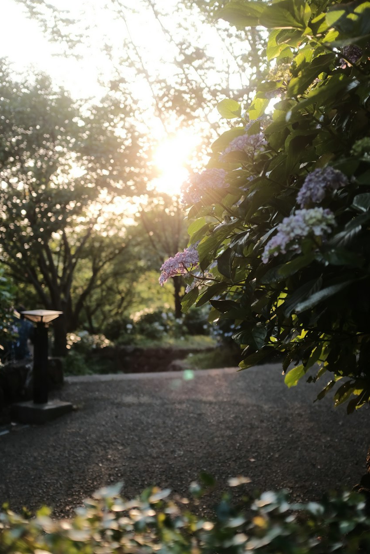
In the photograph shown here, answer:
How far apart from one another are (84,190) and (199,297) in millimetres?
9277

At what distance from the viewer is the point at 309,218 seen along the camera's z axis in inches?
53.6

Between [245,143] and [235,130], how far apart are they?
8cm

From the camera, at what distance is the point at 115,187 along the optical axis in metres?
11.5

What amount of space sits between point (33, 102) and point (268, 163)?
32.4 feet

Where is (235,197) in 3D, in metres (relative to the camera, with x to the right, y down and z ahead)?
(0.19, -0.29, 1.95)

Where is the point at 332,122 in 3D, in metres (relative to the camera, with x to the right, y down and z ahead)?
(0.52, -0.54, 1.85)

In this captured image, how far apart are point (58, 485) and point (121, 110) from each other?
8.58m

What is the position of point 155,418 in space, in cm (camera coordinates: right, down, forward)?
(-30, 144, 542)

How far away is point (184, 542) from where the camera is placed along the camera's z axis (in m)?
1.06

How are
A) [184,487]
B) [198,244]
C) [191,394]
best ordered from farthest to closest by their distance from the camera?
[191,394], [184,487], [198,244]

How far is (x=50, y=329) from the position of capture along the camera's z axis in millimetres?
12866

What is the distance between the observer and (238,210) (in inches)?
74.9

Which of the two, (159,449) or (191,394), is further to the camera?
(191,394)

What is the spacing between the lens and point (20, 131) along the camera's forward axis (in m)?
10.5

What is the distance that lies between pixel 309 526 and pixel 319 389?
553 cm

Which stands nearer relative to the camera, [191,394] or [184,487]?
[184,487]

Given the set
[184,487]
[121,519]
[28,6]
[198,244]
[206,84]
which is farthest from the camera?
[28,6]

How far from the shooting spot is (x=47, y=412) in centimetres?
568

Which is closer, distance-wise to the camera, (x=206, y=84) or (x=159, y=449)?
(x=159, y=449)

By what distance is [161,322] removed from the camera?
13.6 m

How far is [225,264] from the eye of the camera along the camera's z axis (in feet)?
6.13

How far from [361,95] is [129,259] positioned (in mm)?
13912
